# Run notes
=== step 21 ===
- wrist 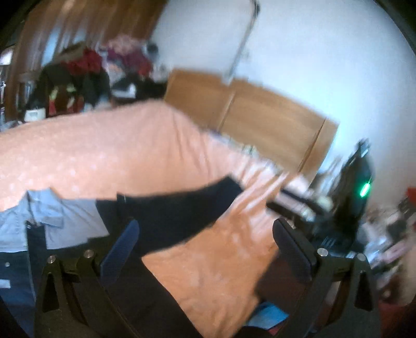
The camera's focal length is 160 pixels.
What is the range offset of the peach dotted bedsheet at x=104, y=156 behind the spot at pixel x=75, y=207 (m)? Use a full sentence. Taking the spot at pixel x=75, y=207 as the reference, the peach dotted bedsheet at x=104, y=156 is farther away by 0.237 metres.
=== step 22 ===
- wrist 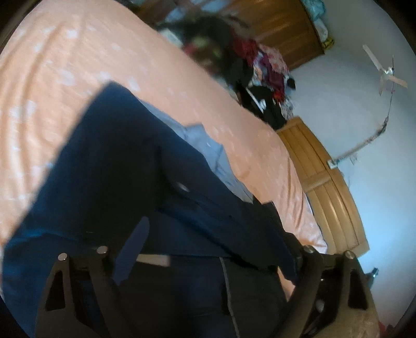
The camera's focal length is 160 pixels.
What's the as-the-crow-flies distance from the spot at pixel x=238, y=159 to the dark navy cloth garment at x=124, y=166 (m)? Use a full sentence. The vector from the spot at pixel x=238, y=159 to the dark navy cloth garment at x=124, y=166 has a length of 0.432 metres.
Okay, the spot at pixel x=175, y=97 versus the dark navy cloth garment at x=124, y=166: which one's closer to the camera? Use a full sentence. Between the spot at pixel x=175, y=97 and the dark navy cloth garment at x=124, y=166, the lens is nearest to the dark navy cloth garment at x=124, y=166.
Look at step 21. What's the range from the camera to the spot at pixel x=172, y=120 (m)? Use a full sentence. The estimated depth of the spot at pixel x=172, y=120 from the camera is 0.909 metres.
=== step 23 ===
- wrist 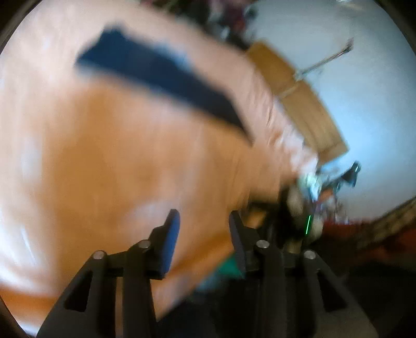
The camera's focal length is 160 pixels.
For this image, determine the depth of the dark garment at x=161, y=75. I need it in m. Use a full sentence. The distance from the camera to the dark garment at x=161, y=75 is 0.340 metres.
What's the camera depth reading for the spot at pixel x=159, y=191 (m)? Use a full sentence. The image puts the spot at pixel x=159, y=191 at a depth of 0.212 metres.
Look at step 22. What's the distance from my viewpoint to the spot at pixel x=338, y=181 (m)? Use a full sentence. From the look of it, the spot at pixel x=338, y=181 is 0.961 metres from the camera.
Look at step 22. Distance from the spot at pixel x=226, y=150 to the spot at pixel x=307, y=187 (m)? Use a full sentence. Measured in 3D, the distance from the spot at pixel x=307, y=187 to the spot at pixel x=226, y=150 is 0.992 metres.
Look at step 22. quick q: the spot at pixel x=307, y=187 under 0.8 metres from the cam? no
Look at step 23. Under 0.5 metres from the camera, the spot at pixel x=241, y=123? no
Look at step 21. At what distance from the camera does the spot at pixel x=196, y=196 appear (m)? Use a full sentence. The range from the camera to the spot at pixel x=196, y=196 is 0.553 metres.
